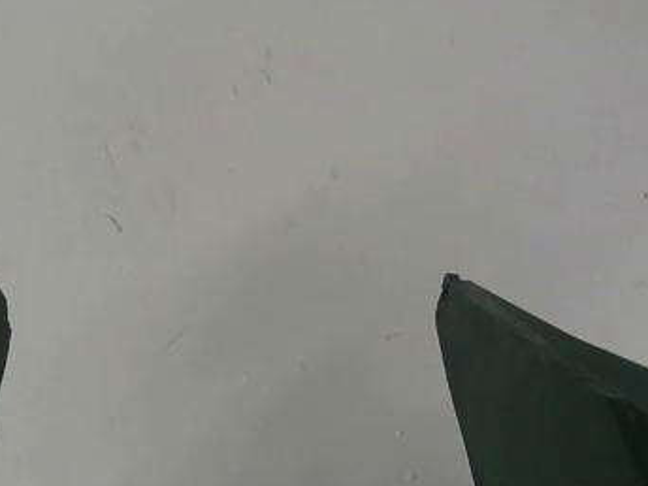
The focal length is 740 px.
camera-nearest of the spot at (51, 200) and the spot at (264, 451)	the spot at (264, 451)
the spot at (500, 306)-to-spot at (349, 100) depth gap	20 cm
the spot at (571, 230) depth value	28 cm
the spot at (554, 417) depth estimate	10 cm
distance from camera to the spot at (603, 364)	11 cm
